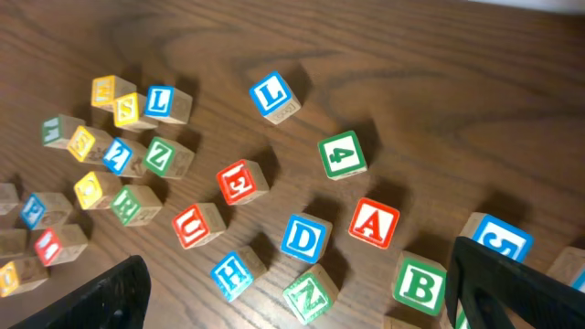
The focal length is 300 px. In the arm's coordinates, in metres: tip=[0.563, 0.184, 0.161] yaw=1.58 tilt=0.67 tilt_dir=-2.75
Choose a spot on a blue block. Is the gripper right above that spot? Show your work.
Blue block: pixel (496, 234)
Going straight down, the gripper lands at: (345, 239)
Error right in the picture ≈ 0.101 m
Error up in the picture ≈ 0.007 m
Picture right, in the arm's axes = (cos(yaw), sin(yaw)) = (cos(1.58), sin(1.58)) = (-0.009, 1.000)
Picture up, in the arm's axes = (-sin(yaw), cos(yaw)) = (-1.000, -0.009)
Move = error right × picture right + error up × picture up = 0.101 × (-0.009, 1.000) + 0.007 × (-1.000, -0.009) = (-0.008, 0.101) m
Target = tip + move = (0.563, 0.184) + (-0.008, 0.101) = (0.555, 0.285) m
Length of the move = √((-0.008)² + 0.101²) = 0.101 m
Lined up (within 0.02 m)? 0.101 ≥ 0.02, so no
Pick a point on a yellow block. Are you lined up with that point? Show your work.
Yellow block: pixel (88, 188)
Going straight down, the gripper lands at: (345, 239)
Error right in the picture ≈ -0.256 m
Error up in the picture ≈ 0.045 m
Picture right, in the arm's axes = (cos(yaw), sin(yaw)) = (cos(1.58), sin(1.58)) = (-0.009, 1.000)
Picture up, in the arm's axes = (-sin(yaw), cos(yaw)) = (-1.000, -0.009)
Move = error right × picture right + error up × picture up = -0.256 × (-0.009, 1.000) + 0.045 × (-1.000, -0.009) = (-0.043, -0.256) m
Target = tip + move = (0.563, 0.184) + (-0.043, -0.256) = (0.520, -0.072) m
Length of the move = √((-0.043)² + (-0.256)²) = 0.260 m
Lined up (within 0.02 m)? 0.260 ≥ 0.02, so no
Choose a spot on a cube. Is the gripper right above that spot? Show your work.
Cube: pixel (312, 292)
Going straight down, the gripper lands at: (345, 239)
Error right in the picture ≈ -0.022 m
Error up in the picture ≈ -0.038 m
Picture right, in the arm's axes = (cos(yaw), sin(yaw)) = (cos(1.58), sin(1.58)) = (-0.009, 1.000)
Picture up, in the arm's axes = (-sin(yaw), cos(yaw)) = (-1.000, -0.009)
Move = error right × picture right + error up × picture up = -0.022 × (-0.009, 1.000) + (-0.038) × (-1.000, -0.009) = (0.038, -0.022) m
Target = tip + move = (0.563, 0.184) + (0.038, -0.022) = (0.601, 0.162) m
Length of the move = √(0.038² + (-0.022)²) = 0.044 m
Lined up (within 0.02 m)? 0.044 ≥ 0.02, so no
